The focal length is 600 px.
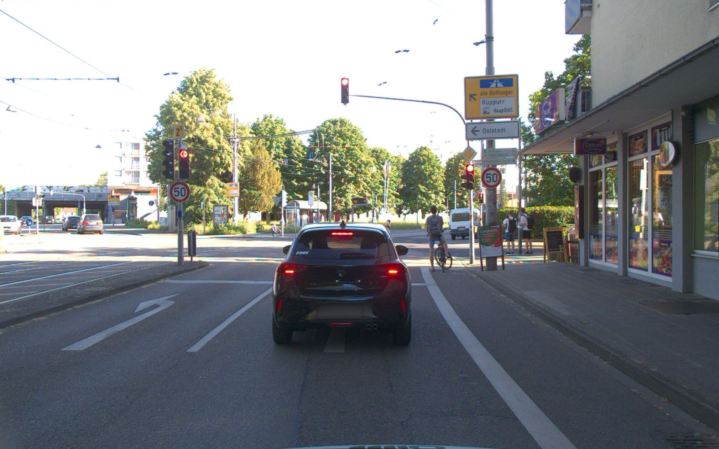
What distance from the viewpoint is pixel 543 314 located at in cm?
952

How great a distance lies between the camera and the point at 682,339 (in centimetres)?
694

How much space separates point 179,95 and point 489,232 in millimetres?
34520

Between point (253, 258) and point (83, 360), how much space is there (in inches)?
628

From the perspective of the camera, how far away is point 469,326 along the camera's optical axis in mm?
8686

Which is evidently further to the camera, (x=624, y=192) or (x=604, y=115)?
(x=624, y=192)

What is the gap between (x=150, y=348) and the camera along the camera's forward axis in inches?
278

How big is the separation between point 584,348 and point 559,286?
4939 millimetres

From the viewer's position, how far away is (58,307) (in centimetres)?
946

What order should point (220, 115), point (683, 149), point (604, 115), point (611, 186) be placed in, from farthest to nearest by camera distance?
point (220, 115), point (611, 186), point (604, 115), point (683, 149)

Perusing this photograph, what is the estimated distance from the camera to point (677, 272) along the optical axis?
1100 centimetres

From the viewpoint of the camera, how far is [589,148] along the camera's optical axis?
45.4 feet

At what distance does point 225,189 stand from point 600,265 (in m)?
51.9

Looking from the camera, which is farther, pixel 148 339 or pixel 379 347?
pixel 148 339

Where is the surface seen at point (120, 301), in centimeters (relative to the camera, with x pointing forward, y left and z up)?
(1106, 448, -140)

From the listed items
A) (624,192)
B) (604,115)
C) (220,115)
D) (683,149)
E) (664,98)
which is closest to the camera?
(664,98)

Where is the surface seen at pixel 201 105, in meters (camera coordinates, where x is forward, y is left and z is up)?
(57.97, 15.70, 10.58)

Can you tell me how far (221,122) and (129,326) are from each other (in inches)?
2131

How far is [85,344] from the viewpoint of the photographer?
23.8 feet

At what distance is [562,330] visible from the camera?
836cm

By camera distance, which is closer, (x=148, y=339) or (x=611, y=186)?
(x=148, y=339)

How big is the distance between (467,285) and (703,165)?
543 cm

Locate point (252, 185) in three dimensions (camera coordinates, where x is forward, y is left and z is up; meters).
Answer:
(63.64, 11.90, 3.55)
